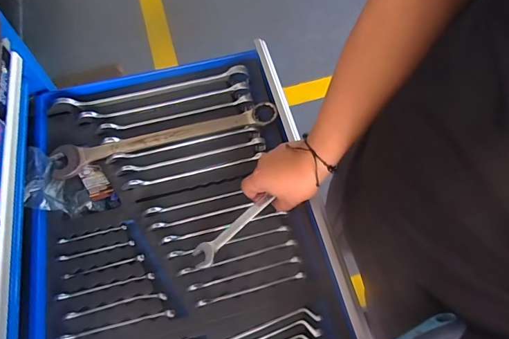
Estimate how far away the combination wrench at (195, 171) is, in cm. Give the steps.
Edge pixels: (127, 181), (260, 156)
Real size across the line of sight ≈ 21.2 cm
Size in pixels = √((260 − 127)² + (181 − 156)²) = 135 px
Focal length ≈ 380 px
Distance = focal length × real size / size in pixels = 380 × 21.2 / 135 = 59.7 cm
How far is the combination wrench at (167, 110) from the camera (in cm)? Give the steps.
Edge pixels: (101, 117), (254, 103)
Real size across the line of sight ≈ 26.0 cm
Size in pixels = √((254 − 101)² + (117 − 103)²) = 154 px
Distance = focal length × real size / size in pixels = 380 × 26.0 / 154 = 64.2 cm
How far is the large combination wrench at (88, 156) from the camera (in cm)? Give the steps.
Edge pixels: (54, 164), (275, 106)
Real size across the line of sight ≈ 36.9 cm
Size in pixels = √((275 − 54)² + (164 − 106)²) = 228 px
Distance = focal length × real size / size in pixels = 380 × 36.9 / 228 = 61.5 cm
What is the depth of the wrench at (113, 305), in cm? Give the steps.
Edge pixels: (65, 313), (166, 296)
Real size across the line of sight ≈ 13.7 cm
Size in pixels = √((166 − 65)² + (313 − 296)²) = 102 px
Distance = focal length × real size / size in pixels = 380 × 13.7 / 102 = 51.0 cm
